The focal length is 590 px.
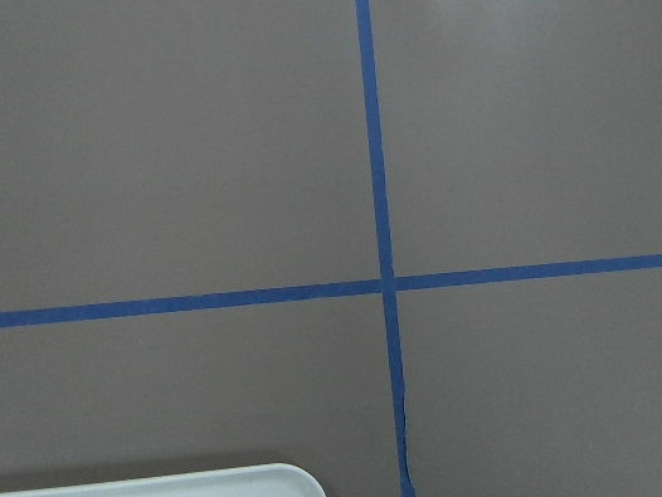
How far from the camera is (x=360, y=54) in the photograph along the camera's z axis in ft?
1.41

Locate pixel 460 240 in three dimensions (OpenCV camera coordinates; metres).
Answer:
(0.095, -0.006, 0.430)

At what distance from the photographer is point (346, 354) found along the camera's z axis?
41.3 centimetres

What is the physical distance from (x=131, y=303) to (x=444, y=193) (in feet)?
0.77

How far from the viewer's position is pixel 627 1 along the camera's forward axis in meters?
0.46

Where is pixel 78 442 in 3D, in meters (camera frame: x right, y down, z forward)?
(-0.165, 0.127, 0.387)

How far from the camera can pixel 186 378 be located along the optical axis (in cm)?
39.9

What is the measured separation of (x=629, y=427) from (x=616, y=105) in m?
0.25

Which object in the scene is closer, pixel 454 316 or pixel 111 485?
pixel 111 485

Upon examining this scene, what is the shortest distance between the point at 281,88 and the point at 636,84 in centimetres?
28.0

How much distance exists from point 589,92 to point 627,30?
0.06 meters

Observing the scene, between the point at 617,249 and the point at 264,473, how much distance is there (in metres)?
0.31

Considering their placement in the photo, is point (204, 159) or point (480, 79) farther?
point (480, 79)

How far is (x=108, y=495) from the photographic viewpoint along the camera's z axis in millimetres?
385

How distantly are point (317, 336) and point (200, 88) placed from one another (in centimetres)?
19.3

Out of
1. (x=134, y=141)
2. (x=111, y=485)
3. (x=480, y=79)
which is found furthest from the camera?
(x=480, y=79)

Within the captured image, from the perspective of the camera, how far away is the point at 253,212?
16.24 inches

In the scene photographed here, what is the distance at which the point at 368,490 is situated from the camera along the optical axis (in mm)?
408

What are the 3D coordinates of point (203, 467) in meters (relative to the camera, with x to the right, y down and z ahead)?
(-0.086, 0.147, 0.395)

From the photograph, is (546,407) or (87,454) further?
(546,407)

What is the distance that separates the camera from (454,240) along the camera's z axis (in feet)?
1.41

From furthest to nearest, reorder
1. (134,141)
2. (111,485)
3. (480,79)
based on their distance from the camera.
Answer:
(480,79) → (134,141) → (111,485)

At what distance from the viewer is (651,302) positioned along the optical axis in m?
0.45
